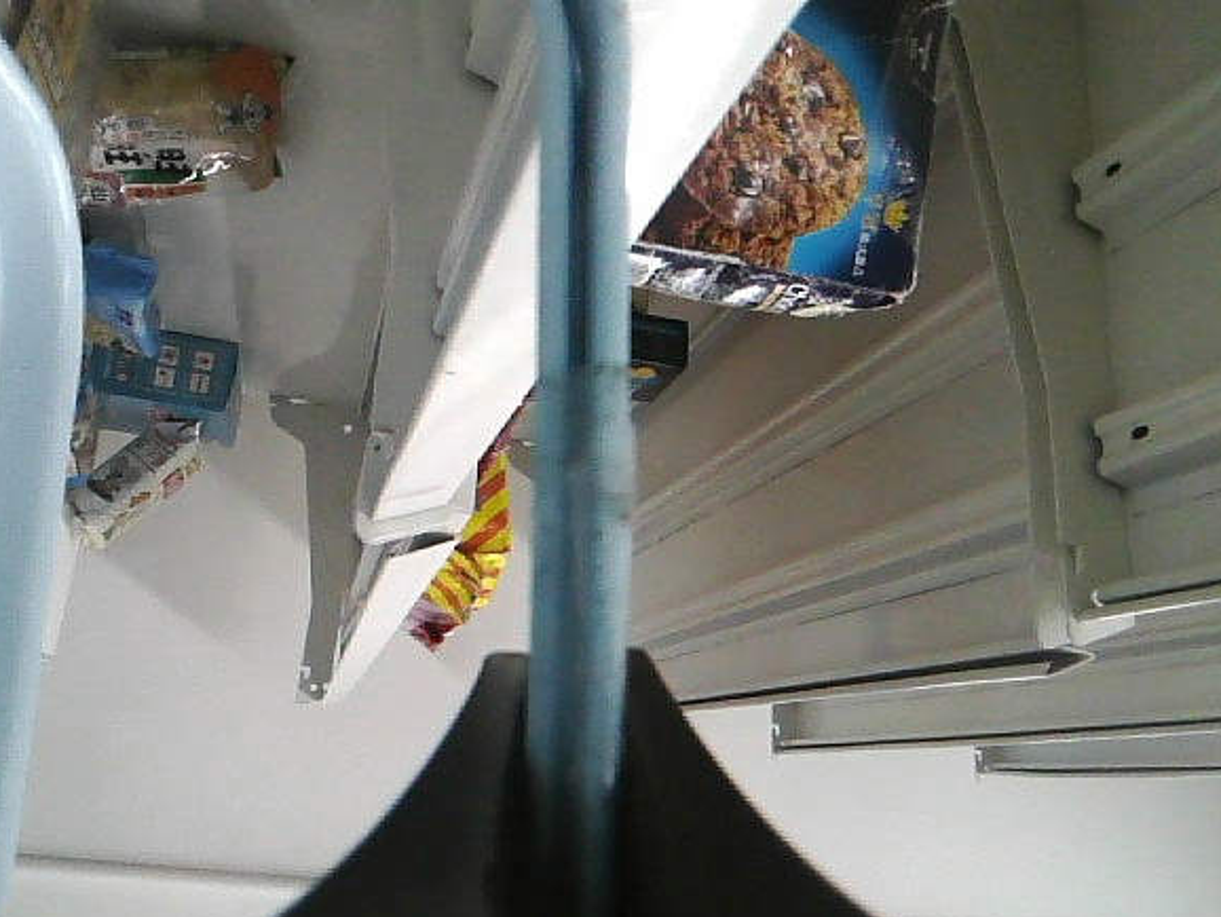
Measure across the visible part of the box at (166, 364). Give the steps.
Real size ≈ 9.1 cm
Endpoints: (160, 416), (171, 333)
Apparent size = √((171 - 160)² + (416 - 333)²) = 84 px
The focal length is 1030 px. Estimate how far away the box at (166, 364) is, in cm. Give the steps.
Depth = focal length · real size / apparent size = 1030 · 9.1 / 84 = 111.6 cm
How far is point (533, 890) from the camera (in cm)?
8.1
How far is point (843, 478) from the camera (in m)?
0.696
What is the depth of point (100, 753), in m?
1.276
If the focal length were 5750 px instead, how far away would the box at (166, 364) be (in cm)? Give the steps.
Depth = focal length · real size / apparent size = 5750 · 9.1 / 84 = 622.9 cm
